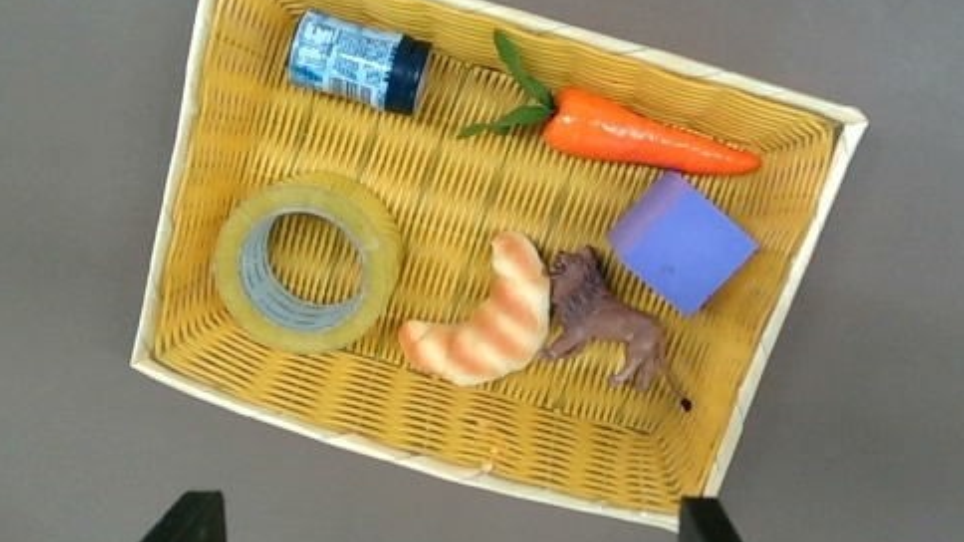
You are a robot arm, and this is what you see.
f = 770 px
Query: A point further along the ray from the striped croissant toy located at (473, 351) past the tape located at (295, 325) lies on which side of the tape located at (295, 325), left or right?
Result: left
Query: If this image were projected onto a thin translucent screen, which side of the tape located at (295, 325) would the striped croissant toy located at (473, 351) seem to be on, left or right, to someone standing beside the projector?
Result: right
